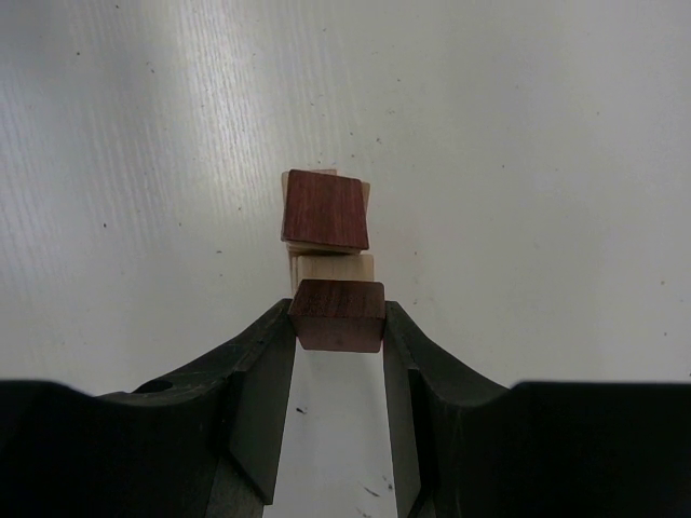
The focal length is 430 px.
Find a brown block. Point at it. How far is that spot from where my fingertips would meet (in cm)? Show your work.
Where the fingertips would meet: at (338, 310), depth ~ 14.9 cm
Brown block: at (337, 315), depth ~ 13.3 cm
Forward = object depth - fingertip depth = 13.3 - 14.9 = -1.6 cm
Right of the fingertips ~ 0.0 cm
Down from the fingertips ~ 0.0 cm
Distance = sqrt(forward**2 + right**2 + down**2) = sqrt((-1.6)**2 + 0.0**2 + 0.0**2) = 1.6 cm
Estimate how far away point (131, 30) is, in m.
0.224
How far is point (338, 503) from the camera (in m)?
0.251
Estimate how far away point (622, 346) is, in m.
0.287
